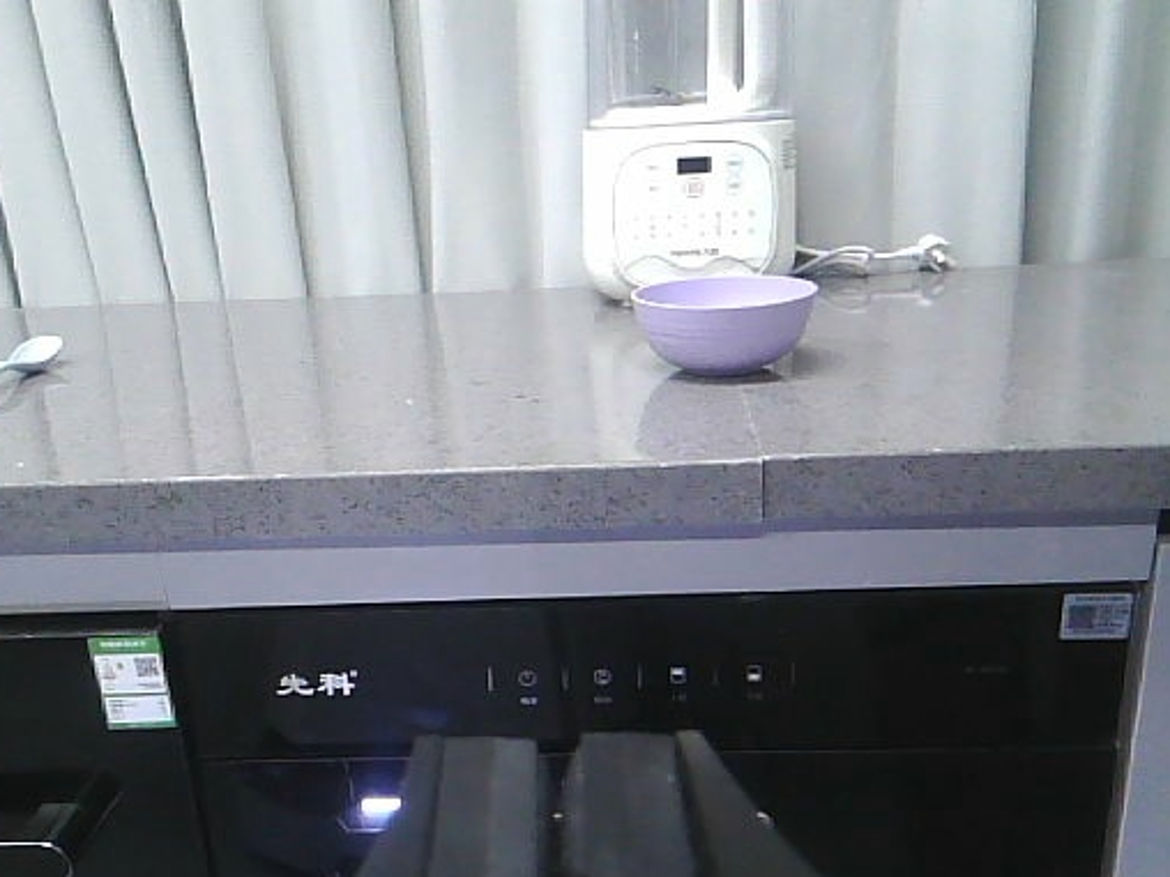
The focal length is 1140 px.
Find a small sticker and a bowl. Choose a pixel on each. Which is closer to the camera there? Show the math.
Small sticker: pixel (1092, 615), depth: about 68.5 cm
Bowl: pixel (712, 323), depth: about 78.2 cm
Compare the depths: 68.5 < 78.2
Closer: small sticker
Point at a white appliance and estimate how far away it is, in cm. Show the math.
Location: (687, 139)
Edges: (583, 149), (793, 149)
Size in pixels = 793 - 583 = 210 px
True size: about 19.2 cm
Depth = focal length * true size / size in pixels = 1140 * 19.2 / 210 = 104.2 cm
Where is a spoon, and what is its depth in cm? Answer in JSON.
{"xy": [33, 355], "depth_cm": 96.7}
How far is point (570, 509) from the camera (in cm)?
66.6
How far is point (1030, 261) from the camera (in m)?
1.238
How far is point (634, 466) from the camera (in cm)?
65.2
